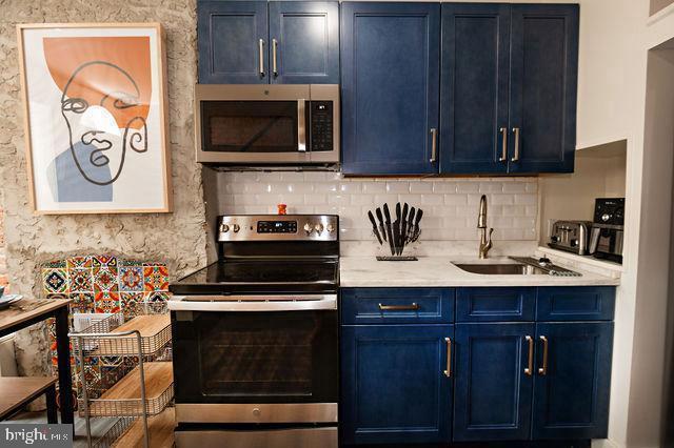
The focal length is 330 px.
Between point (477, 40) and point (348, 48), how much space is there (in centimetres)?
72

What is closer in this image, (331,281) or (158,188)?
(331,281)

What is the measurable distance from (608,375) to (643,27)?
163 centimetres

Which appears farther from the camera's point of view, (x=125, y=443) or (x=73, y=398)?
(x=73, y=398)

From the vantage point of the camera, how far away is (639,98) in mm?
1487

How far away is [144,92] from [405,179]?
1.64 meters

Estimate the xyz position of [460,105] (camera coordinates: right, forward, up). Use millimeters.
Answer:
(697, 1862, 668)

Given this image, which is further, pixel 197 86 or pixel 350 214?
pixel 350 214

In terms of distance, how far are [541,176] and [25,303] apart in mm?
2986

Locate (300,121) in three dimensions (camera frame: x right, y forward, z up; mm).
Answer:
(-193, 1751, 544)

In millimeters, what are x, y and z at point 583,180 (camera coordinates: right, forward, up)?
(1591, 2129, 282)

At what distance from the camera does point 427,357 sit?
1.62m

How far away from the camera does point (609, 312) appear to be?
1.61m

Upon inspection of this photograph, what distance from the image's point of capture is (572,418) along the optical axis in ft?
5.38

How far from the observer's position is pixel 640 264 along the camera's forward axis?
4.93 ft

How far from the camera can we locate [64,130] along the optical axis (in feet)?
6.20

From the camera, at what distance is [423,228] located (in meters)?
2.21

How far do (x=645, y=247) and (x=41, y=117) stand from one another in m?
3.18

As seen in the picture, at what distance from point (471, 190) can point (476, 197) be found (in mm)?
55

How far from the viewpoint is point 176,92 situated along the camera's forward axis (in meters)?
1.92

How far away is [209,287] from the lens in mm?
1533
